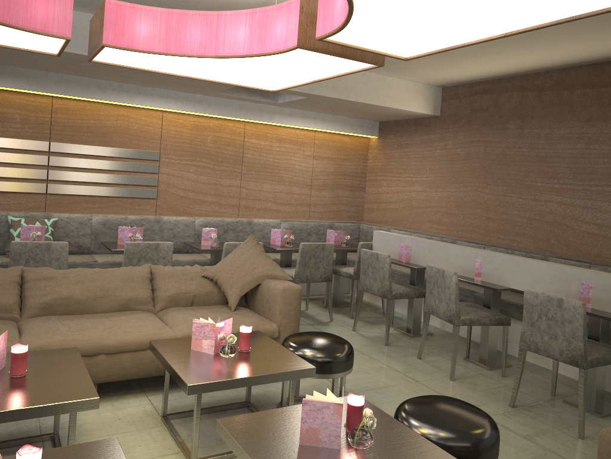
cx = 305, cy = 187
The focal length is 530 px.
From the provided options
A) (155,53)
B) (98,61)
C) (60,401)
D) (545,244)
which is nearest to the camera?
(60,401)

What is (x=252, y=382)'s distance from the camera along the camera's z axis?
2.44 m

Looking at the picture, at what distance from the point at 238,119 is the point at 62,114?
1.85 m

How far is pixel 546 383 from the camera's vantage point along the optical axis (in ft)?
12.5

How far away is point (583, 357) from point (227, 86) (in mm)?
3672

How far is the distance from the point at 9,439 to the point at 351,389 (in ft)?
6.38

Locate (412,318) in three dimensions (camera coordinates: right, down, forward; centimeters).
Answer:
(99, 120, 485)

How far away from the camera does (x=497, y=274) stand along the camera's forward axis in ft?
13.1

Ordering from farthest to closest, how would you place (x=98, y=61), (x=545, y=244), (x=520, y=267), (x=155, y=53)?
(x=545, y=244), (x=520, y=267), (x=98, y=61), (x=155, y=53)

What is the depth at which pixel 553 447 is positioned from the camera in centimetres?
283

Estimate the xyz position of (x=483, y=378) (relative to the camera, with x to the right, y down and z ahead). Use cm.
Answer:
(129, 138, 383)

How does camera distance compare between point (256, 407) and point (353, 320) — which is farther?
point (353, 320)

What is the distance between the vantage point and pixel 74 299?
3.25 m

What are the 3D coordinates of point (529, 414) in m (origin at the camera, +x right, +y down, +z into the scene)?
(1.38, 1.39, 3.24)

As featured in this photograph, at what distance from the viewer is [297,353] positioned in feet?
9.38

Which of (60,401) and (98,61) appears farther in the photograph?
(98,61)

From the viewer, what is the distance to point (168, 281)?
362 centimetres

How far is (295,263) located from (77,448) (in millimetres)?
4274

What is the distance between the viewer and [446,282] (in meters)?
3.84

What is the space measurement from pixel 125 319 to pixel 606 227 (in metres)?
3.74

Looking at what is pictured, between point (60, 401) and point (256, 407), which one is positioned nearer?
point (60, 401)

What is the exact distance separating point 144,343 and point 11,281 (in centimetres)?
91

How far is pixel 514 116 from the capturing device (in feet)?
16.8
